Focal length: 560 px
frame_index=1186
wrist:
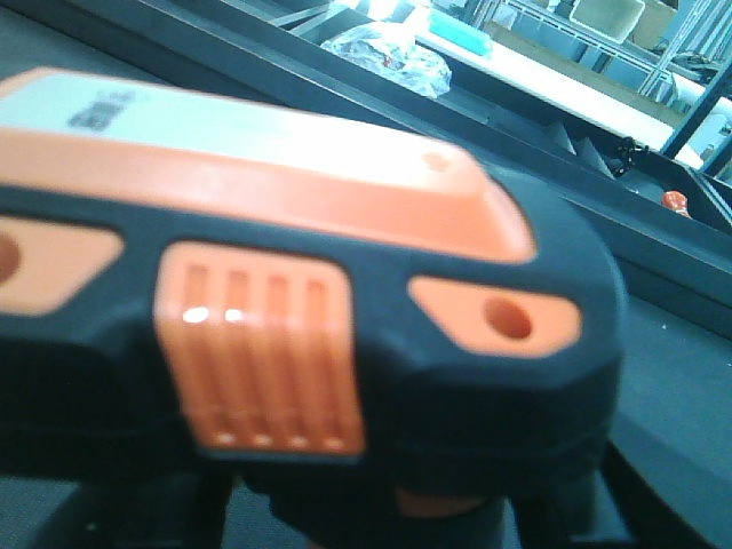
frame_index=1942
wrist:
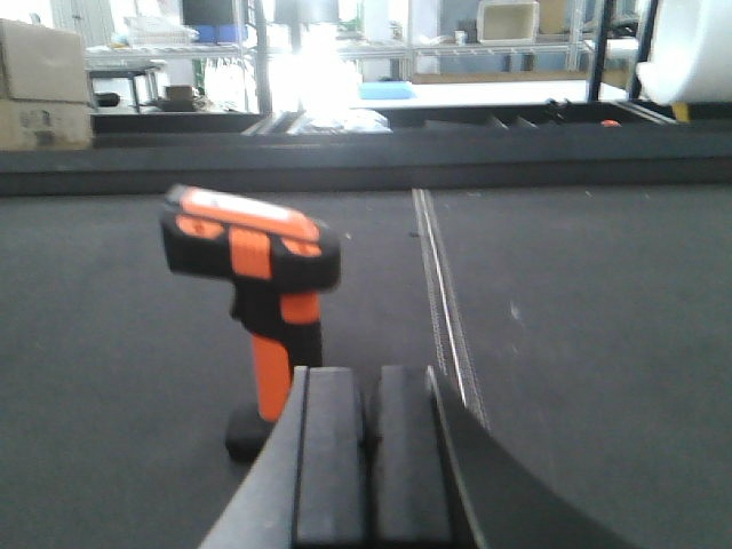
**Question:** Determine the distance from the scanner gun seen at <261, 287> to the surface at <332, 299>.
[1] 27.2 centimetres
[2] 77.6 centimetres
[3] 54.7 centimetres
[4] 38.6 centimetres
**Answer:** 1

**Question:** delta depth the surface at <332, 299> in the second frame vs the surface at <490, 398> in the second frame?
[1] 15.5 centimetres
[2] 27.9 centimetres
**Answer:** 1

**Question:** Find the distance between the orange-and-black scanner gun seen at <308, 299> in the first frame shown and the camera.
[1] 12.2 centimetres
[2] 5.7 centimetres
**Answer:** 2

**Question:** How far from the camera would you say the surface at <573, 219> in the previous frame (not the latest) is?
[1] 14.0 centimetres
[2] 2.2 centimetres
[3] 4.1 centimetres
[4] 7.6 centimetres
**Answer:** 4

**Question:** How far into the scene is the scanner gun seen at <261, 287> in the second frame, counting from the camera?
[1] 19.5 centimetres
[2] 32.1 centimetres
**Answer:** 2

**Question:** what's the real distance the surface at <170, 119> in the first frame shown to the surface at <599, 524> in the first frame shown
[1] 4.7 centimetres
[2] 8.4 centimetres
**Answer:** 2

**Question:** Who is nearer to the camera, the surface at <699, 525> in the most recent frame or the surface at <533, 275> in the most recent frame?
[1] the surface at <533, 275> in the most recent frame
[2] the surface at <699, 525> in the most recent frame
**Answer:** 2

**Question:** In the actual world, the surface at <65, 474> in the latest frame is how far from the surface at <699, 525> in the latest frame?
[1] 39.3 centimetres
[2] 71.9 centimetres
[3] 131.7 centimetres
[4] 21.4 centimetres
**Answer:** 1

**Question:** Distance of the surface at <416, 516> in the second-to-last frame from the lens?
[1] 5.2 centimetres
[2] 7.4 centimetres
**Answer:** 2

